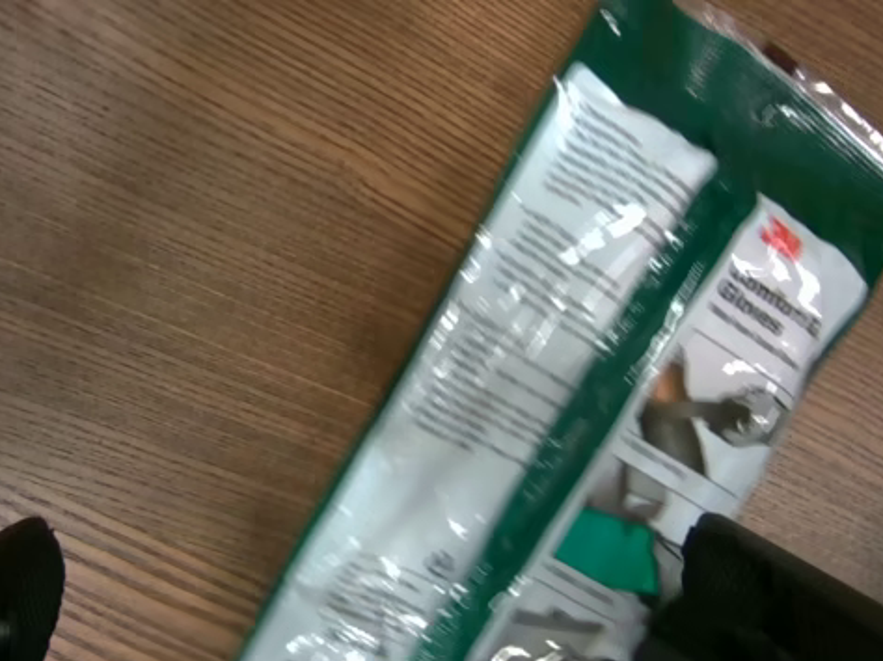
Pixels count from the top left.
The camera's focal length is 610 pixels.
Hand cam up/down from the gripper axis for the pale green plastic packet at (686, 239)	Up.
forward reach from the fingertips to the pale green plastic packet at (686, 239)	11.2 cm.
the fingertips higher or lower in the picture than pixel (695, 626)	Higher.
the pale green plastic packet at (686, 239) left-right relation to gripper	Right.
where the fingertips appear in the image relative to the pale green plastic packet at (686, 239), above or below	Below.
